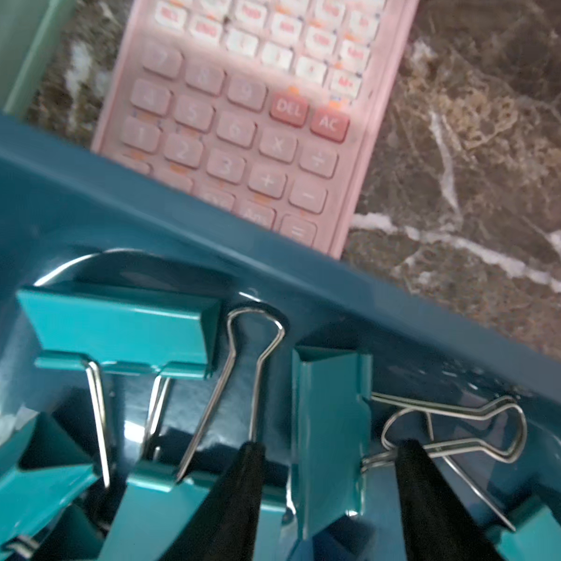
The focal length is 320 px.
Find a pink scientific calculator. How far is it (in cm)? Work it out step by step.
Position in the image: (246, 102)
Opposite edges: (120, 50), (378, 129)
Span in pixels = sqrt((378 - 120)**2 + (129 - 50)**2) = 270 px
True span ~ 8.0 cm
Distance from the camera = focal length * true span / span in pixels = 320 * 8.0 / 270 = 9.5 cm
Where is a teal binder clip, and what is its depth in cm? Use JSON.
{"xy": [25, 482], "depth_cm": 9.2}
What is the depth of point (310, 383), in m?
0.091
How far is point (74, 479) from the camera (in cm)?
10.1
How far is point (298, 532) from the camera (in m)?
0.093
